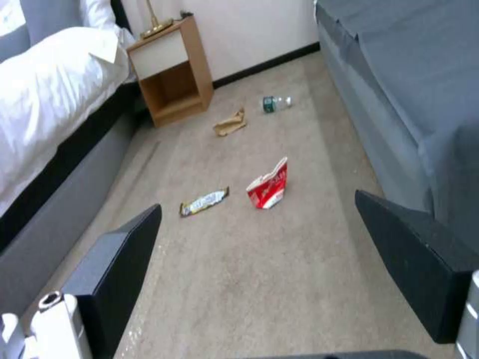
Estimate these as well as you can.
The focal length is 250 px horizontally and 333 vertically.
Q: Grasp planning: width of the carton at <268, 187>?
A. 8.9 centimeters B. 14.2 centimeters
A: A. 8.9 centimeters
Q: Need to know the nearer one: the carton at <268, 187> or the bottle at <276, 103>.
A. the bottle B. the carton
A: B. the carton
